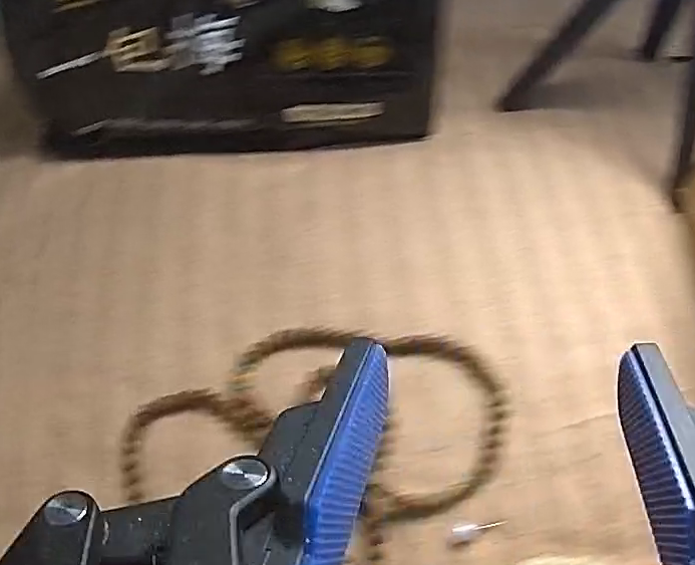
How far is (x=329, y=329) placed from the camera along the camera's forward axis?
283 mm

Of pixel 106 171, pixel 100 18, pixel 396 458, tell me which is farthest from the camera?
pixel 106 171

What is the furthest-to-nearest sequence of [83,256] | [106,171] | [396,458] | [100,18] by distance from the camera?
[106,171], [83,256], [100,18], [396,458]

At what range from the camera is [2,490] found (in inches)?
9.57

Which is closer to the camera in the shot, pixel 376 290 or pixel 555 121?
pixel 376 290

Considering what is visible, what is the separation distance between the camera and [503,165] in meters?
0.33

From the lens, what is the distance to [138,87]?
0.31 metres

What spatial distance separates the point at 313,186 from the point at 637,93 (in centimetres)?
22.2

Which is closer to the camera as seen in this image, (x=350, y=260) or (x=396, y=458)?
(x=396, y=458)

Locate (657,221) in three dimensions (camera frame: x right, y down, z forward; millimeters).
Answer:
(170, -32, 310)

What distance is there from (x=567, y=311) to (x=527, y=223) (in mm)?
54

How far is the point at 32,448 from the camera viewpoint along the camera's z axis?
0.25 metres

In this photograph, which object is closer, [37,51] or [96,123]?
[37,51]

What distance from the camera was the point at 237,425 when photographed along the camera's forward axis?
0.26 m

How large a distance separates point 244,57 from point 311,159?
2.64 inches

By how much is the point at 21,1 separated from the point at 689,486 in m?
0.33

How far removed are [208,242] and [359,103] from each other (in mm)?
106

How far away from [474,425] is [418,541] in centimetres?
5.7

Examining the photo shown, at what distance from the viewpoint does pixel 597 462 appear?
24.6 centimetres

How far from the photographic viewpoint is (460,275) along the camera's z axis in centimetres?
29.5

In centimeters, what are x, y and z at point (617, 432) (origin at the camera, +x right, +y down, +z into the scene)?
(11.6, 7.0, 25.2)

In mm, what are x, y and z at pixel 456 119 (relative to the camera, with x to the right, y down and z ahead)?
(62, -94, 346)

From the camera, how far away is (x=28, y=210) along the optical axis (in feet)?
1.04
